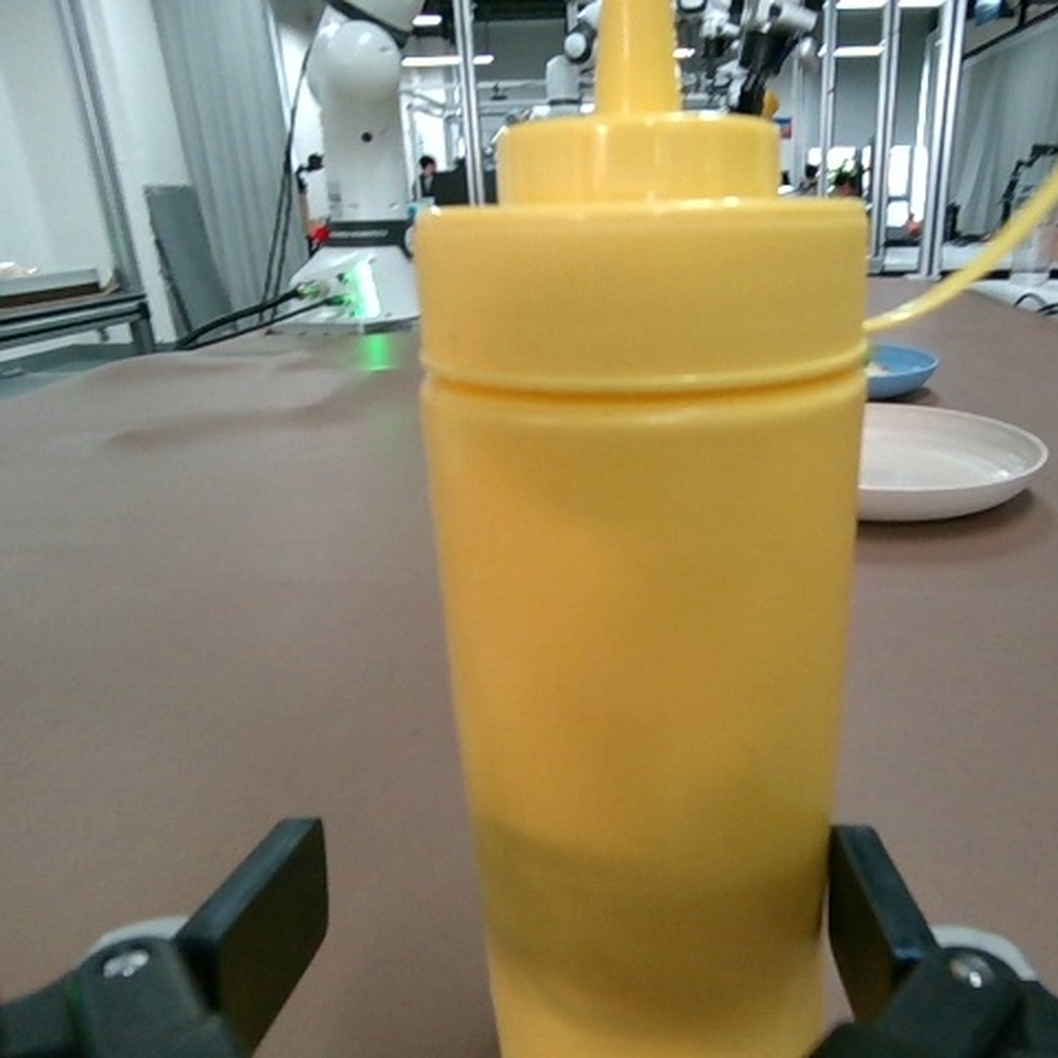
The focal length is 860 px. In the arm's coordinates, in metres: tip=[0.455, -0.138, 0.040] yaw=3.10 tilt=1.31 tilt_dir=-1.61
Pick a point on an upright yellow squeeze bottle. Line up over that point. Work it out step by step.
Upright yellow squeeze bottle: pixel (646, 554)
Going straight down, the gripper lands at: (598, 1022)
Offset right in the image ≈ 0.015 m
Offset up in the image ≈ -0.036 m, after correcting for the viewing angle (in raw pixels, the point is above the landing spot)
Image right, in the arm's axes = (cos(yaw), sin(yaw)) = (cos(3.10), sin(3.10)) = (-0.999, 0.042)
Image up, in the arm's axes = (-sin(yaw), cos(yaw)) = (-0.042, -0.999)
Move = offset right · image right + offset up · image up = 0.015 · (-0.999, 0.042) + (-0.036) · (-0.042, -0.999) = (-0.013, 0.037) m
New position = tip + move = (0.455, -0.138) + (-0.013, 0.037) = (0.442, -0.101) m
Distance to move = √((-0.013)² + 0.037²) = 0.039 m
Lined up already (within 0.02 m)? 0.039 ≥ 0.02, so no
